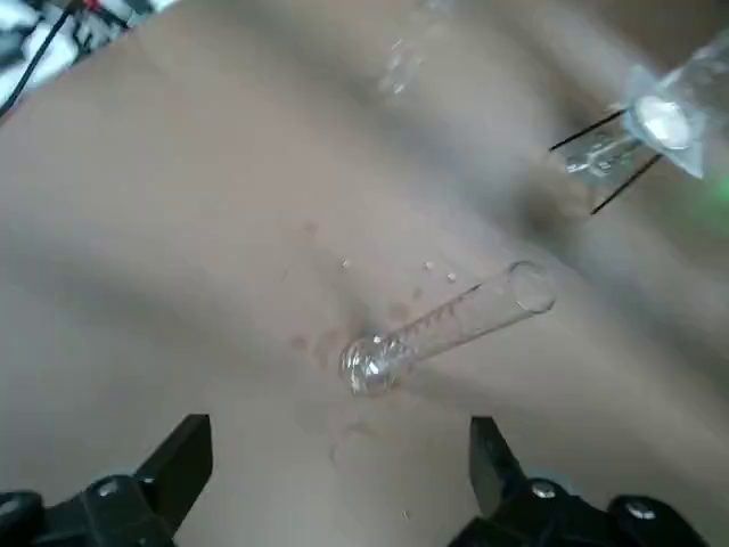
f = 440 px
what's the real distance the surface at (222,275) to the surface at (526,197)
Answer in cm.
around 41.6 cm

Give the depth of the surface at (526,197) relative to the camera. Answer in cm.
around 60.5 cm

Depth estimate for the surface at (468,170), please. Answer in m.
around 0.584 m

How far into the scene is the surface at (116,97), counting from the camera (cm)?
around 44.1 cm

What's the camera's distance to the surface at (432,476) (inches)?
around 16.7 in

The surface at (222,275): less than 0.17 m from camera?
no

